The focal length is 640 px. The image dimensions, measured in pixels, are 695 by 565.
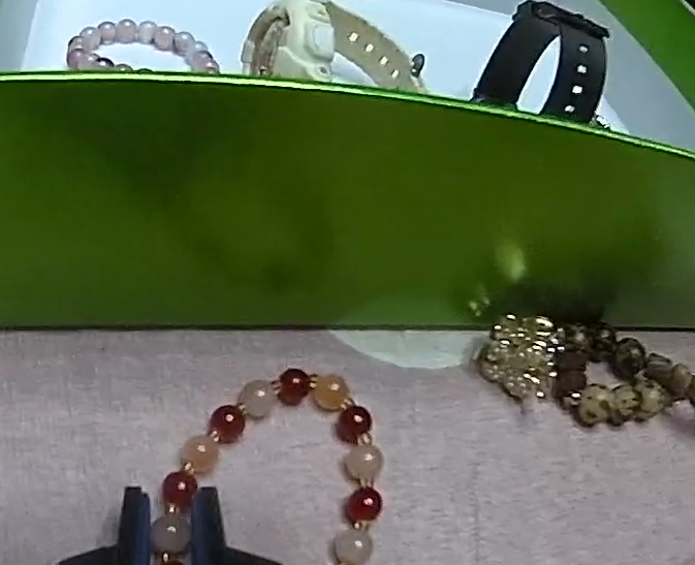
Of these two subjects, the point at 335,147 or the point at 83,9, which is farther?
the point at 83,9

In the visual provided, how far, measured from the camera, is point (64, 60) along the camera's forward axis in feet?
0.661

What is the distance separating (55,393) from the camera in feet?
0.430

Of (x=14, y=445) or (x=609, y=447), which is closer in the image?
(x=14, y=445)

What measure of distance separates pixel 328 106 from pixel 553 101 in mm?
115

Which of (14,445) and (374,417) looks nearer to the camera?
(14,445)

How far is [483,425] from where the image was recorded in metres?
0.163

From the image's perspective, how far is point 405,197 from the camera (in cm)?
12.8

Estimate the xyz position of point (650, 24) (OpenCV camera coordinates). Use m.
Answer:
(0.154, -0.123, 0.265)

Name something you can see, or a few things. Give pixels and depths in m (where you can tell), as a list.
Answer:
- green box [270,205]: 0.122 m
- brown bead string [599,381]
- black watch [548,57]
- pink bead bracelet [144,32]
- cream watch [311,39]: 0.179 m
- red-and-peach bracelet [275,501]

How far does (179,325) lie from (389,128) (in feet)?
0.238

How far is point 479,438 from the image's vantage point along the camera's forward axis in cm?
16.0

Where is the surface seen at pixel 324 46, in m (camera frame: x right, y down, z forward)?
(-0.004, -0.070, 0.180)

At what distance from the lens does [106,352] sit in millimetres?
141

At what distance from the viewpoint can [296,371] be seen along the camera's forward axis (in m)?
0.150

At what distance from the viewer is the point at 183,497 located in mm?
125

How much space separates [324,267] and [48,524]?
0.082 meters

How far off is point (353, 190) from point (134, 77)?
1.89 inches
